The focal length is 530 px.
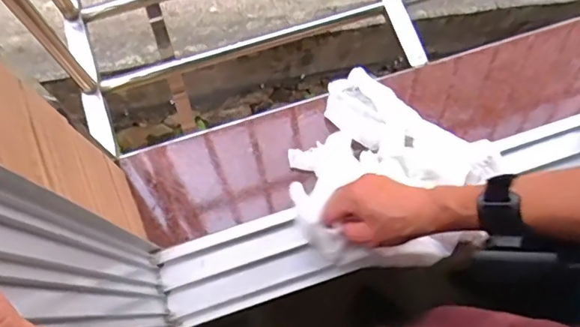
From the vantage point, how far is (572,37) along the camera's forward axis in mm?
787

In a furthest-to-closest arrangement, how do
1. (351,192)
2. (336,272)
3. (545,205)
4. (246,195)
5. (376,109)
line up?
(246,195), (376,109), (336,272), (351,192), (545,205)

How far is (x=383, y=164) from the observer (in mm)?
653

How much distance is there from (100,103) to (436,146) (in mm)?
454

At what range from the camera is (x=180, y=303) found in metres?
0.61

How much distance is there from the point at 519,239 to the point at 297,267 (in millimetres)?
254

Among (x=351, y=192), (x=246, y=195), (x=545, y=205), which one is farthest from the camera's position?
(x=246, y=195)

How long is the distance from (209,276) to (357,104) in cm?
29.5

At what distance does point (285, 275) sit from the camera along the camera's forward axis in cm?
61.6

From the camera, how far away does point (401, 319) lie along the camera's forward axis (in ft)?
3.65

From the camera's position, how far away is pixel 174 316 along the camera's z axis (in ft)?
2.00

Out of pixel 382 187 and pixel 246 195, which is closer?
pixel 382 187

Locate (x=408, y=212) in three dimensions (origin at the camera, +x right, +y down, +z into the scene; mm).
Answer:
(111, 46, 491)

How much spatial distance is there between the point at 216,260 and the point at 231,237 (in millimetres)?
32

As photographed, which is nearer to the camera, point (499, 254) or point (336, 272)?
point (499, 254)

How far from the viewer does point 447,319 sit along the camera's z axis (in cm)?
59.7

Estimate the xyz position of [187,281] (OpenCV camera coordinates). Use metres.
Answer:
(-0.120, 0.138, 0.618)

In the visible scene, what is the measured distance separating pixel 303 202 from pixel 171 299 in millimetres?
190

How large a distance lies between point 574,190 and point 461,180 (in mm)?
198

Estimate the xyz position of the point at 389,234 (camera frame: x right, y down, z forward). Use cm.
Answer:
(9.5, 6.7, 50.3)

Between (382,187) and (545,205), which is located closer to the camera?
(545,205)

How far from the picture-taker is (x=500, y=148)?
655mm

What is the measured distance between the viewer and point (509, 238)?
1.496 feet
